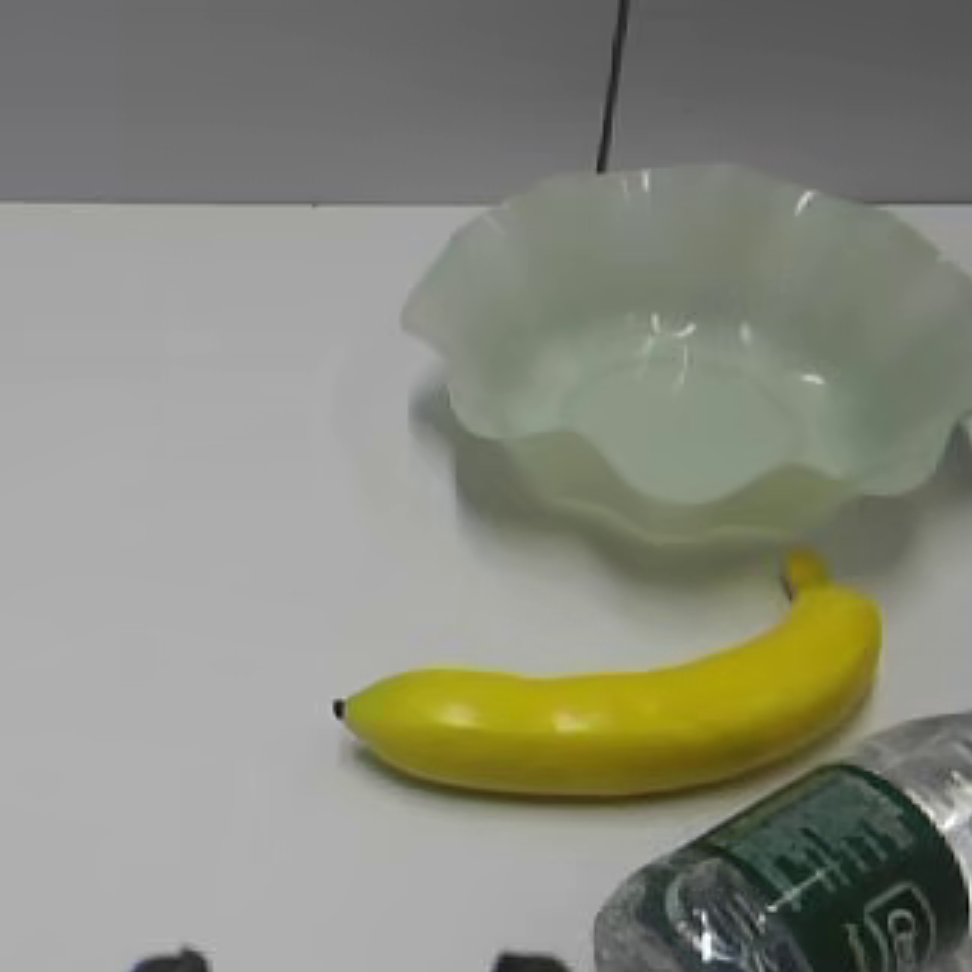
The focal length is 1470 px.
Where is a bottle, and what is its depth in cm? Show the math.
Location: (754, 943)
Opposite edges: (807, 775), (938, 962)
Span in the image = sqrt((938 - 807)**2 + (962 - 775)**2) = 228 px
Real span ~ 5.7 cm
Distance = focal length * real span / span in the image = 1470 * 5.7 / 228 = 36.8 cm
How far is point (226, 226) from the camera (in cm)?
69.7
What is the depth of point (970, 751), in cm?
39.9
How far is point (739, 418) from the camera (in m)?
0.577
